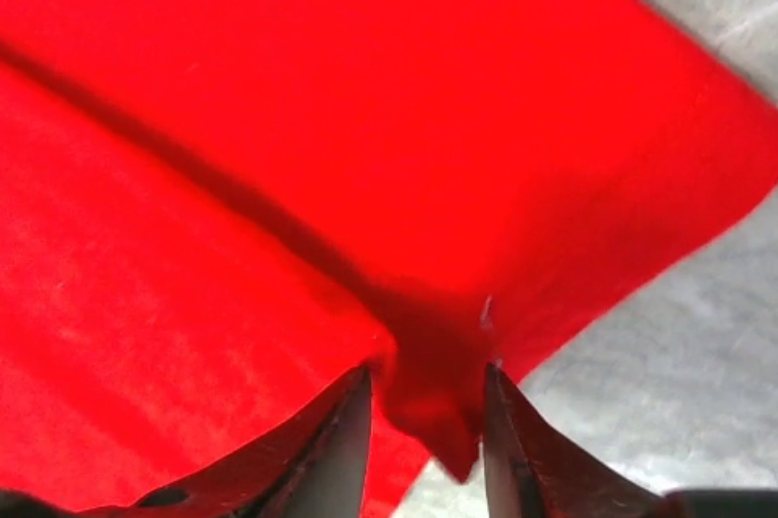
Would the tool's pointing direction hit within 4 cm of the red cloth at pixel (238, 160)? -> No
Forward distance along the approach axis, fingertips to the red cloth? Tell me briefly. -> About 2.5 cm.
